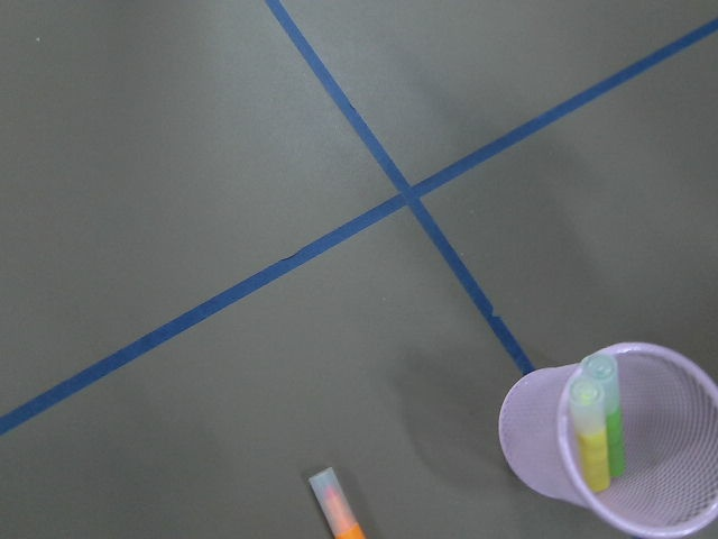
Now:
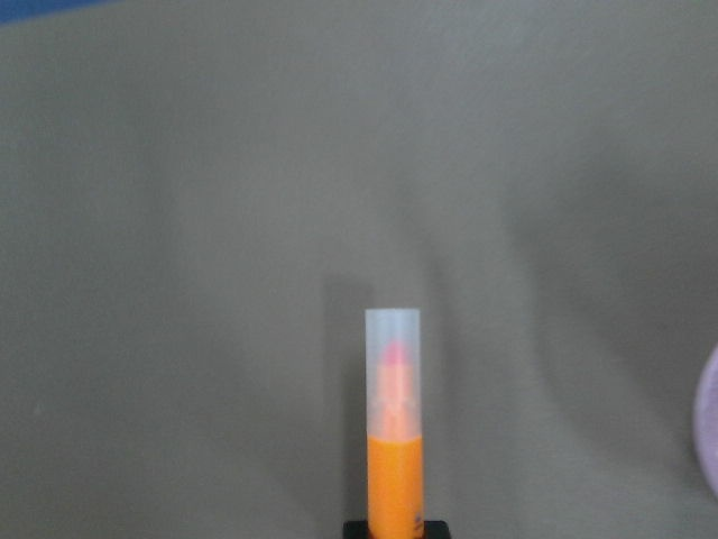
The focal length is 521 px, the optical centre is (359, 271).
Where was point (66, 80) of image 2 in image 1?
[123, 400]
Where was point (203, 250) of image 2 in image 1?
[229, 465]
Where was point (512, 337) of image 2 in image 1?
[402, 447]
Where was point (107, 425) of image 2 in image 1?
out of view
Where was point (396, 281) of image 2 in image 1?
[335, 441]
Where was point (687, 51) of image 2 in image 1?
[431, 275]
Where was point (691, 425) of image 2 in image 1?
[502, 456]
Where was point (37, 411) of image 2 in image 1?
out of view
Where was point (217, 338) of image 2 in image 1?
[252, 510]
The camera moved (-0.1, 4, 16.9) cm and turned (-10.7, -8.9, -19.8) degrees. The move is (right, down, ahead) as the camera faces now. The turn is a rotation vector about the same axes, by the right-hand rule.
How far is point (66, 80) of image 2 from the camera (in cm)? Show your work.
Same point in image 1: (123, 400)
Lens distortion: small
Corrected for the turn = (123, 400) rotated by (10.7, 8.9, 19.8) degrees = (205, 230)
Shift in y = 230 - 80 = 150 px
Pixels from centre = 230 - 271 = -41 px
Depth = (focal length × move down - pixels from centre × move ahead) / shift = (521 × 4 - (-41) × 16.9) / 150 = (2084 - (-692.9)) / 150 = 2776.9 / 150 = 18.5 cm
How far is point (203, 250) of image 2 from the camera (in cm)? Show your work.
Same point in image 1: (229, 465)
Lens distortion: small
Corrected for the turn = (229, 465) rotated by (10.7, 8.9, 19.8) degrees = (277, 320)
Shift in x = 277 - 203 = 74 px
Pixels from centre = 277 - 359 = -82 px
Depth = (focal length × move right - pixels from centre × move ahead) / shift = (521 × (-0.1) - (-82) × 16.9) / 74 = (-52.1 - (-1385.8)) / 74 = 1333.7 / 74 = 18.0 cm
